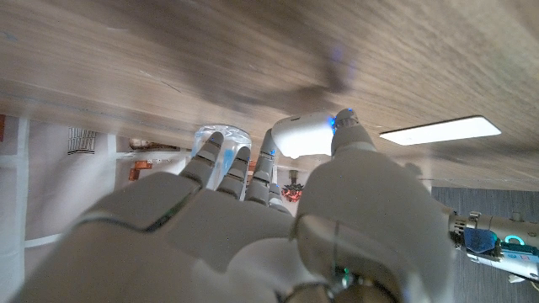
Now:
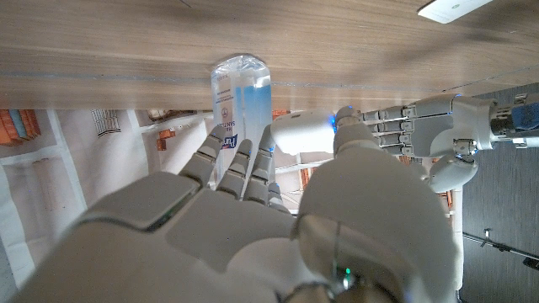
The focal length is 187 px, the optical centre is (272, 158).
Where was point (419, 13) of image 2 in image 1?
[381, 136]
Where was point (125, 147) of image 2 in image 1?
[93, 170]
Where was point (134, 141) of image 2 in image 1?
[105, 166]
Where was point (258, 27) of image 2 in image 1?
[243, 114]
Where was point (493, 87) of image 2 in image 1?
[453, 185]
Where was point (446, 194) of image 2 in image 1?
hidden
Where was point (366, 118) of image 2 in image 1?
hidden
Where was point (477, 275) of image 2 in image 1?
out of view
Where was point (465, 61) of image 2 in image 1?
[425, 166]
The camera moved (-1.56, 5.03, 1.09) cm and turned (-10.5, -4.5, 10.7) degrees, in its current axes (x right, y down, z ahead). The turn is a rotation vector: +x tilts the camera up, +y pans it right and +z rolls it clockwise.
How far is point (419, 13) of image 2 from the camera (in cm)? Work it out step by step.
Same point in image 1: (381, 136)
Lens distortion: small, but non-square pixels can throw off triangulation
Depth ≈ 19.9 cm
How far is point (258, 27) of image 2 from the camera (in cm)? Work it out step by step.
Same point in image 1: (243, 114)
Lens distortion: small, but non-square pixels can throw off triangulation
Depth ≈ 20.8 cm
